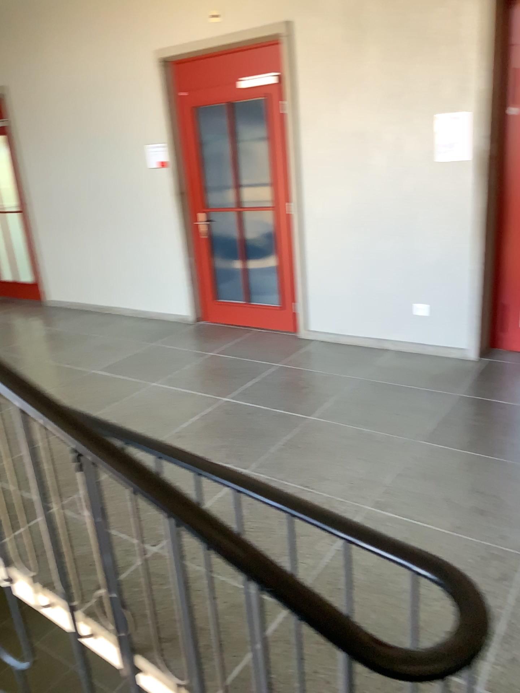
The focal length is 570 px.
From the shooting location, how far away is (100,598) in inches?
80.7

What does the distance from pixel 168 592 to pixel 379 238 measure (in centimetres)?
310

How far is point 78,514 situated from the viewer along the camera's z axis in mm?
2574

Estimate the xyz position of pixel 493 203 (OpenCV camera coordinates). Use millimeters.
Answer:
(1570, -911, 3850)

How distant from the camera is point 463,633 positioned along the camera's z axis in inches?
34.4

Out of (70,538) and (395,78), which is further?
(395,78)

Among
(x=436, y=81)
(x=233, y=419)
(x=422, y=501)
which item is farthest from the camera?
(x=436, y=81)

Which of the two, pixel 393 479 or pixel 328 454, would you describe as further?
pixel 328 454

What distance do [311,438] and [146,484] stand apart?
245 cm

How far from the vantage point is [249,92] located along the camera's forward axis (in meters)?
4.69

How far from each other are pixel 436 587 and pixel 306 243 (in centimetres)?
372

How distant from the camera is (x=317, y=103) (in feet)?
14.2

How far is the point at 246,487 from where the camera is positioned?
6.77 feet

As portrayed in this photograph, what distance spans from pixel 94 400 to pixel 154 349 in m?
1.02

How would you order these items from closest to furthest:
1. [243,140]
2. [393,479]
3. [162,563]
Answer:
[162,563] < [393,479] < [243,140]

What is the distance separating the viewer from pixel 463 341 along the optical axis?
4.21 meters

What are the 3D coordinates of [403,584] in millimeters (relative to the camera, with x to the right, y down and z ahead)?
(535, 909, 2123)

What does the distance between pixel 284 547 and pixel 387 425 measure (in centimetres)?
121

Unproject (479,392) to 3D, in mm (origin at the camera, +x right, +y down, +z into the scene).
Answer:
(1398, 340, 3641)

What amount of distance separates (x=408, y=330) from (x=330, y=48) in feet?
7.09

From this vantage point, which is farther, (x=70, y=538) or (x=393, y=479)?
(x=393, y=479)

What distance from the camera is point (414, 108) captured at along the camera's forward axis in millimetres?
3951

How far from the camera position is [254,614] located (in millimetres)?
959
